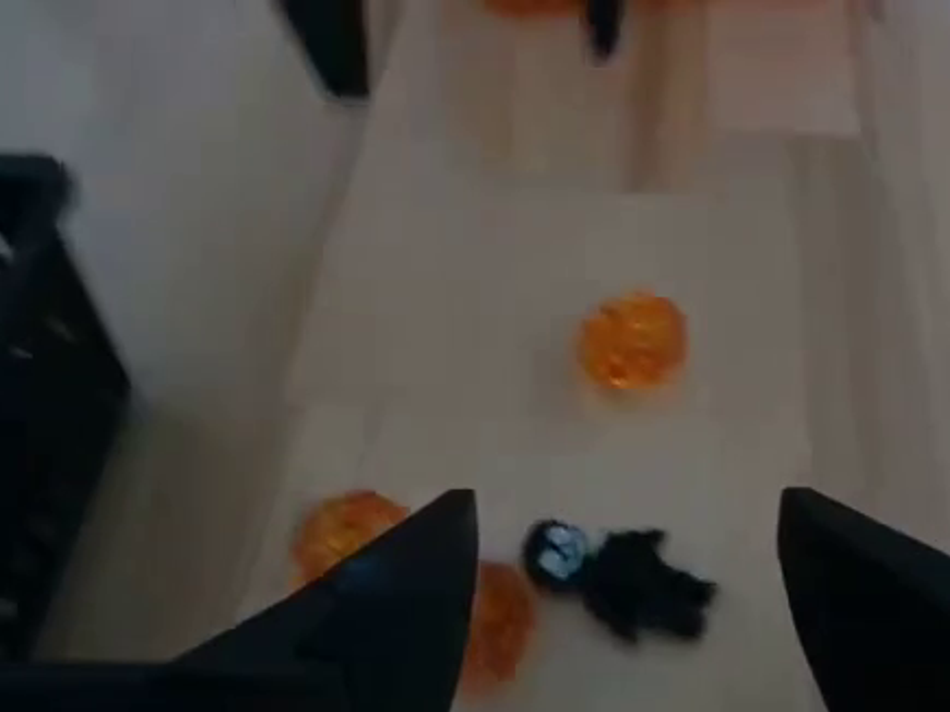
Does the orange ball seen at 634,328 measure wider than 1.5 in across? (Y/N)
N

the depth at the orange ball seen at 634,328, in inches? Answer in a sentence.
The image puts the orange ball seen at 634,328 at a depth of 5.8 in.

